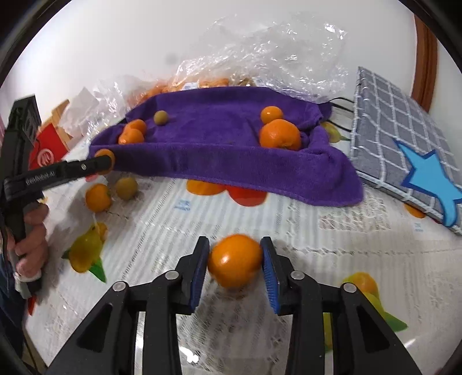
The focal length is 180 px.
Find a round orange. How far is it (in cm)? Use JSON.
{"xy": [234, 259], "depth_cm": 9.7}
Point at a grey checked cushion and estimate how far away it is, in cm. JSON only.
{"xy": [374, 158], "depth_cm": 15.0}
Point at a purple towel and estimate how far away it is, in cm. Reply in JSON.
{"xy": [209, 138], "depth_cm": 22.4}
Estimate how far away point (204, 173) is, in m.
0.172
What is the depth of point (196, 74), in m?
0.368
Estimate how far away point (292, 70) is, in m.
0.261
